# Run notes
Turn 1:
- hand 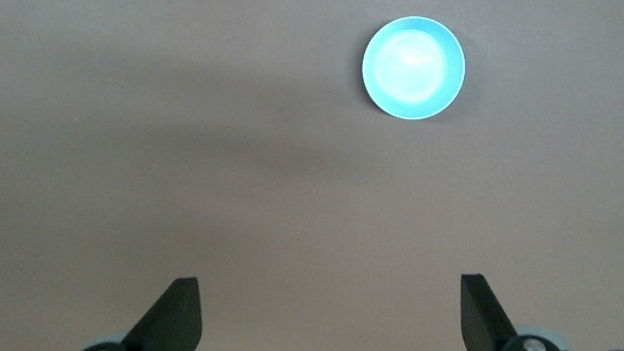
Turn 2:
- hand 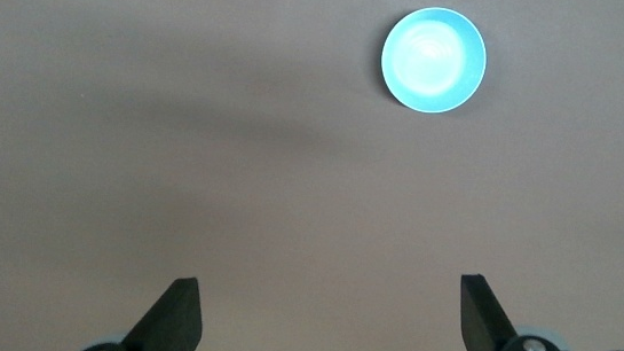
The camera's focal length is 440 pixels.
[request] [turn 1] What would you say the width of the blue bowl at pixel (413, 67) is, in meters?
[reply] 0.123 m, roughly.
